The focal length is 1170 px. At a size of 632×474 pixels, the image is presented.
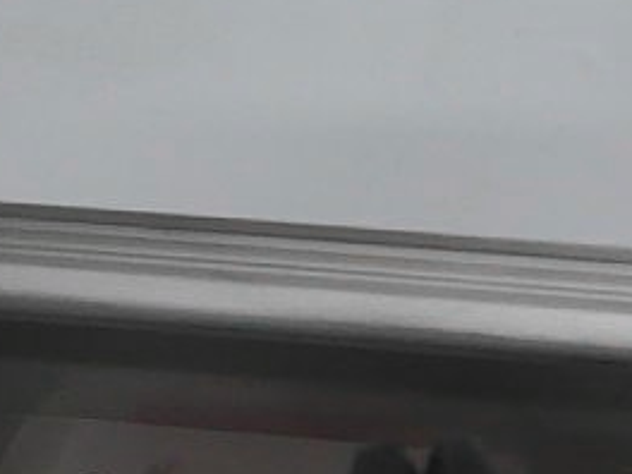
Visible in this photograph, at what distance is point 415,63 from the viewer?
0.209 m

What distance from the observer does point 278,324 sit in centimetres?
21.3

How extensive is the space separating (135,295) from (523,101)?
0.259 ft

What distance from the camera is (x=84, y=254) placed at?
0.218m

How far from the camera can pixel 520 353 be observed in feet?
0.667

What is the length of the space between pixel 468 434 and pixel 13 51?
0.374 feet

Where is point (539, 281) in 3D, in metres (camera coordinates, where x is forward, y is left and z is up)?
(0.197, -0.038, -0.008)

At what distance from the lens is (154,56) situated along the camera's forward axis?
21.8cm

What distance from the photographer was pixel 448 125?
0.671 ft

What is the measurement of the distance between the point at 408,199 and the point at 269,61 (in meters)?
0.037

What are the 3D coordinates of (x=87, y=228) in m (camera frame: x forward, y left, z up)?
(0.217, 0.041, 0.002)

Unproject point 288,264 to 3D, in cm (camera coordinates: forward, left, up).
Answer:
(21.0, 0.5, -0.5)

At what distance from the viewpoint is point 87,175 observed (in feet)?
0.715

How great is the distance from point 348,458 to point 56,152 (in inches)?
3.58

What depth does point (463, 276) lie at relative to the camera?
0.659 feet

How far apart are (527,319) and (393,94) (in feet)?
0.152

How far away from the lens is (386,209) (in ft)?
0.674
